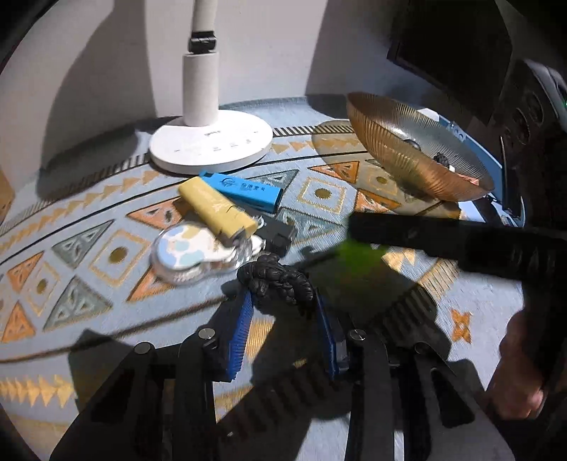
pixel <215, 260>/pixel <385, 140> farther from lens = pixel <385, 140>
pixel <395, 199>/pixel <419, 354> farther from lens = pixel <395, 199>
pixel <276, 144>/pixel <183, 136> farther from lens = pixel <276, 144>
camera range to pixel <263, 262> (centimetres) = 13
distance between pixel <395, 199> and pixel <263, 262> (centimetres) = 19
pixel <419, 354> to pixel <385, 140> dist (centimetres) = 21
